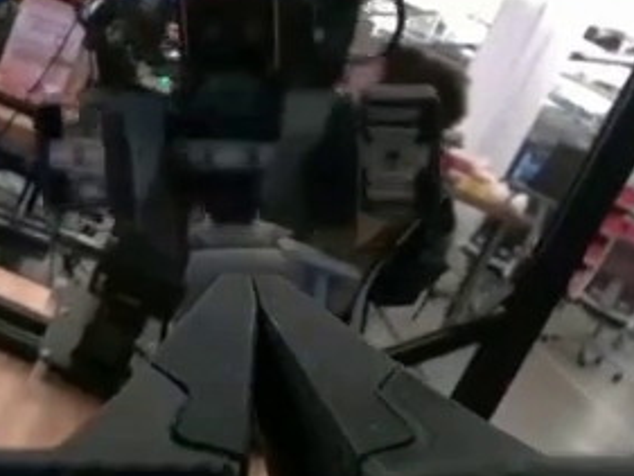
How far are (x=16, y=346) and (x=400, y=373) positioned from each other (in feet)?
2.290

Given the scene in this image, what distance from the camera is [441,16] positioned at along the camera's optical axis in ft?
16.485

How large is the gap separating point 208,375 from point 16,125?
66.55 inches

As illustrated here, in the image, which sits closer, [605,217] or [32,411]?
[32,411]

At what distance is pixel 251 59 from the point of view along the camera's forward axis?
0.341 m

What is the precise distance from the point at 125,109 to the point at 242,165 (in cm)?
5.9

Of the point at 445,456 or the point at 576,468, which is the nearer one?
the point at 576,468

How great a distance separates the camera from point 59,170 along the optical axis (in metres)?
0.334

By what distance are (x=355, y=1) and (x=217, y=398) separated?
13.53 inches

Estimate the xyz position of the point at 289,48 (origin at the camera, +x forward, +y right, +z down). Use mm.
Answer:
(356, -14, -93)

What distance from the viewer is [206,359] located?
75 mm

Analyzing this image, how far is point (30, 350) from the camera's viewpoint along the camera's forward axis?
2.296 feet

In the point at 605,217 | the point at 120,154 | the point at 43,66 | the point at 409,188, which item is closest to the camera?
the point at 120,154

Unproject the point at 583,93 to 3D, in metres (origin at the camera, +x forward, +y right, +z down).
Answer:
(5.022, 1.696, -0.950)

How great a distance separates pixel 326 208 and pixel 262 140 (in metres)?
0.042

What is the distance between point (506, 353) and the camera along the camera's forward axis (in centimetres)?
78.6

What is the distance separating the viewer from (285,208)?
1.107 feet

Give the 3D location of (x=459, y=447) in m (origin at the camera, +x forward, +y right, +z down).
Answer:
(0.063, 0.011, 0.017)

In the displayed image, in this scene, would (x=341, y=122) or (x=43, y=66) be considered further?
(x=43, y=66)

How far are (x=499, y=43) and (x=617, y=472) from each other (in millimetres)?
5162

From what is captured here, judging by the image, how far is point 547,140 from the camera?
5106 millimetres

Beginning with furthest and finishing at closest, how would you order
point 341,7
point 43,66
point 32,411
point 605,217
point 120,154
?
point 43,66
point 605,217
point 32,411
point 341,7
point 120,154

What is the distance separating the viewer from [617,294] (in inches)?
220.86
